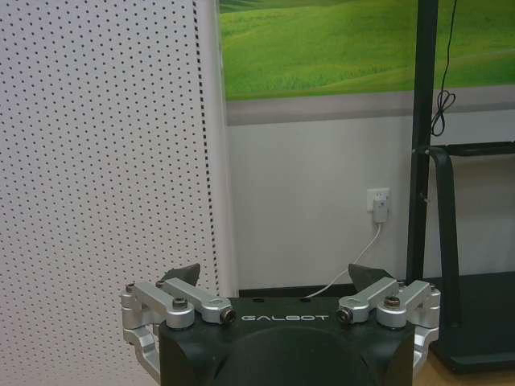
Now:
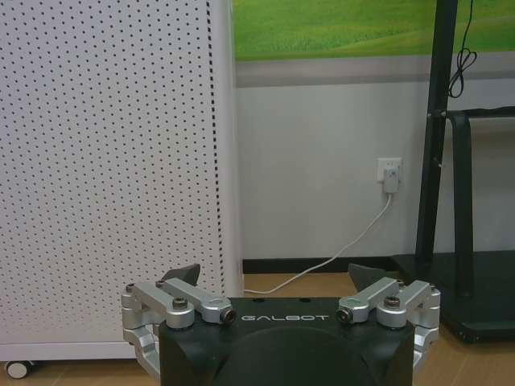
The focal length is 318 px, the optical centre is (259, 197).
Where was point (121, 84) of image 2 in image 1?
[119, 151]
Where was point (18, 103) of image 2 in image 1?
[20, 171]
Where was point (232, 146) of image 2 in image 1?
[226, 203]
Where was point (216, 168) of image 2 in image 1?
[211, 226]
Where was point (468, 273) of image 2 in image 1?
[456, 305]
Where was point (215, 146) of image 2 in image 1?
[210, 206]
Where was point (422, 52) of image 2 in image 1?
[405, 89]
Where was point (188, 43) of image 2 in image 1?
[182, 112]
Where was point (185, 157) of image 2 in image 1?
[182, 217]
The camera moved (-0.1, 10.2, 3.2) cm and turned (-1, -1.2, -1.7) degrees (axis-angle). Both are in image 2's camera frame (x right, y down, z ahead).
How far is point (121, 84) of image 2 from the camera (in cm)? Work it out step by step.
In image 1: (119, 151)
Lens distortion: small
Without the rotation = (119, 151) rotated by (1, 1.2, 1.7) degrees = (128, 142)
Disparity in y = 142 - 84 = 58 px
Pixels from centre = 142 - 197 = -55 px
Depth = (focal length * move down - pixels from centre * move ahead) / disparity = (318 * 10.2 - (-55) * 3.2) / 58 = (3243.6 - (-176)) / 58 = 3419.6 / 58 = 59.0 cm
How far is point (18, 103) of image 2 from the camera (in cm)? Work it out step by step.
In image 1: (20, 171)
Lens distortion: small
Without the rotation = (20, 171) rotated by (1, 1.2, 1.7) degrees = (31, 159)
Disparity in y = 159 - 103 = 56 px
Pixels from centre = 159 - 197 = -38 px
Depth = (focal length * move down - pixels from centre * move ahead) / disparity = (318 * 10.2 - (-38) * 3.2) / 56 = (3243.6 - (-121.6)) / 56 = 3365.2 / 56 = 60.1 cm
